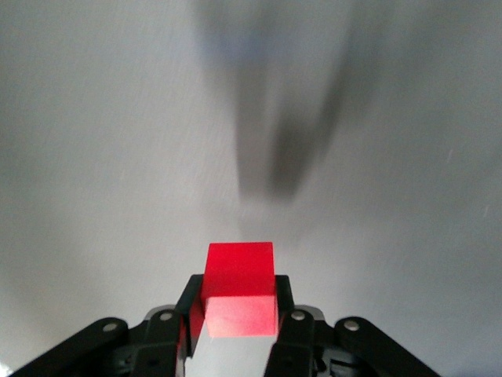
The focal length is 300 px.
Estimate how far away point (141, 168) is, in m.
0.20
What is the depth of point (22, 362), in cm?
40.3
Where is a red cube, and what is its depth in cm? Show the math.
Pixel: (238, 294)
Opposite edges: (237, 242), (240, 336)
Size in the image = sqrt((240 - 237)^2 + (336 - 242)^2) = 94 px
True size ≈ 4.6 cm
Distance = focal length * true size / size in the image = 300 * 4.6 / 94 = 14.7 cm
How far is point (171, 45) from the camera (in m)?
0.15
